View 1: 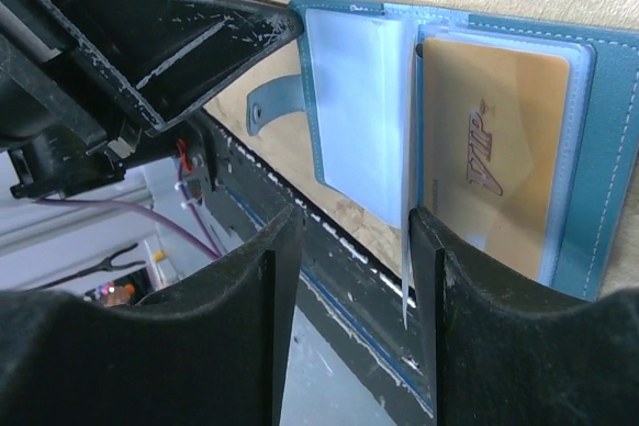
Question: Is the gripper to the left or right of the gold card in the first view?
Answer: left

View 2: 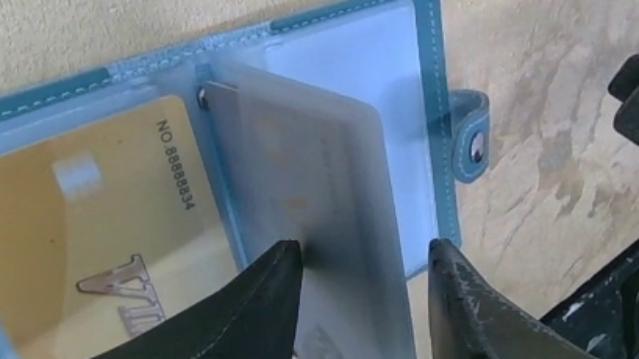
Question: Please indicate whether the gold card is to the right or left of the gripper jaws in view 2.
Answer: left

